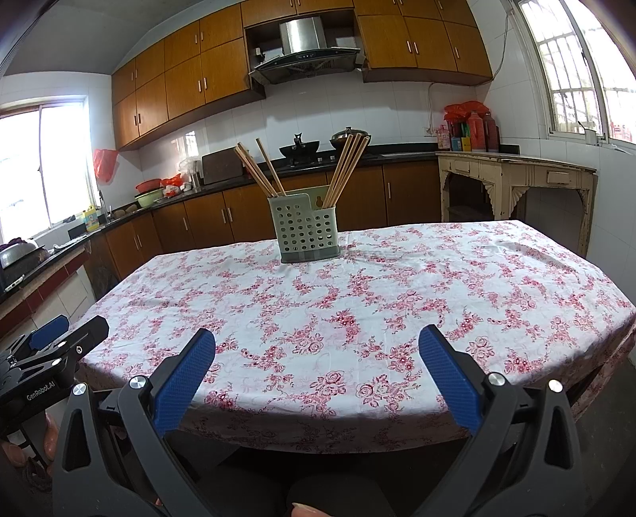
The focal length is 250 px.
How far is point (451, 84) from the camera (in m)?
1.615
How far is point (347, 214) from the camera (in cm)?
166.9
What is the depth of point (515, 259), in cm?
38.0
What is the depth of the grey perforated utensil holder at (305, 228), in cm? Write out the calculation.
True size ~ 12.6 cm
Opposite edges: (275, 231), (335, 219)
Size in the image = sqrt((335 - 275)**2 + (231 - 219)**2) = 61 px
Distance = focal length * true size / size in the image = 250 * 12.6 / 61 = 51.6 cm
